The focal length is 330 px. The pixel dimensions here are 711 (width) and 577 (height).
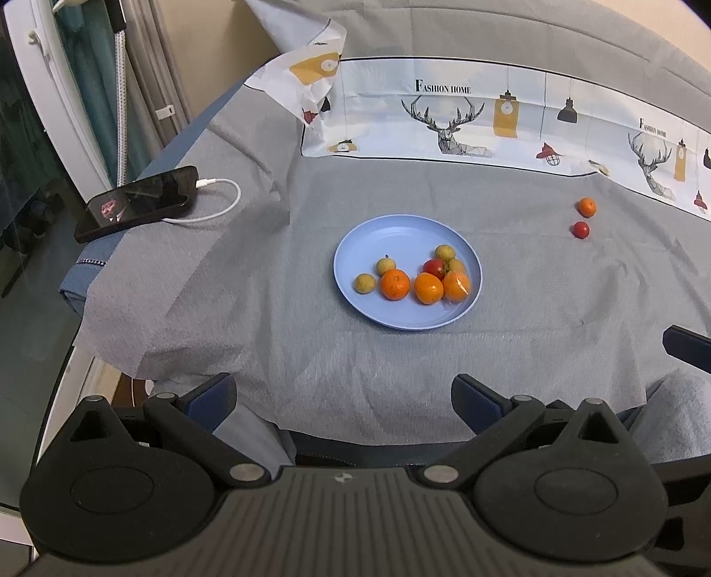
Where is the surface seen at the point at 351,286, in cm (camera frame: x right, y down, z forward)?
(0.5, -1.3, 42.5)

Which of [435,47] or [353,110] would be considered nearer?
[435,47]

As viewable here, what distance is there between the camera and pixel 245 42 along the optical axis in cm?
70.5

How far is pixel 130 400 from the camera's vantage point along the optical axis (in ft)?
2.653

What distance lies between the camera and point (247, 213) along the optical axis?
14.70 inches

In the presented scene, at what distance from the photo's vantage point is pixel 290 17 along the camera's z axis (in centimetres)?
51.5

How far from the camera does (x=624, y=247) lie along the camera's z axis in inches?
17.60

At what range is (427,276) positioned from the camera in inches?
15.78

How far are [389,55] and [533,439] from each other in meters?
0.747

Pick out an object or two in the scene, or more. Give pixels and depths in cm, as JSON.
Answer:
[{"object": "grey cloth", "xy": [489, 355], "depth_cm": 36.5}, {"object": "light blue plate", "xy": [391, 235], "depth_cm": 47.5}, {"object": "loose red tomato", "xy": [580, 230], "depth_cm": 46.1}, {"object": "printed paper strip", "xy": [444, 116], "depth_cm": 65.7}, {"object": "phone", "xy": [137, 202], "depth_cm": 30.4}]

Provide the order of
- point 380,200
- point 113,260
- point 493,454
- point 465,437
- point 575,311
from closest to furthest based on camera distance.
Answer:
point 493,454 < point 113,260 < point 465,437 < point 575,311 < point 380,200

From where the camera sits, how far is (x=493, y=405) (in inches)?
4.01

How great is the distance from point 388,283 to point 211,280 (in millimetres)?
207

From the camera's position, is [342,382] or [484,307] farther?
[484,307]

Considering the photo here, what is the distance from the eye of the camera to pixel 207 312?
0.299m

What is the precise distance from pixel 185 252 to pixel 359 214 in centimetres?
30.4

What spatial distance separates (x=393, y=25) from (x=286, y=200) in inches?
18.70

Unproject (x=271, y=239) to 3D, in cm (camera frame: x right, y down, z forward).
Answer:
(-10.8, -8.2, 46.3)
